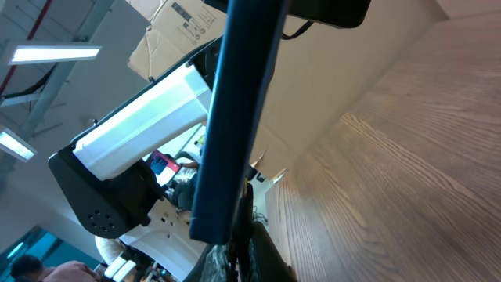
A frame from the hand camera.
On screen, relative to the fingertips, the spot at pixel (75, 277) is lower.
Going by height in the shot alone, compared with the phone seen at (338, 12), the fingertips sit lower.
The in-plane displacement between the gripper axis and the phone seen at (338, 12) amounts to 5 centimetres to the right and 8 centimetres up.
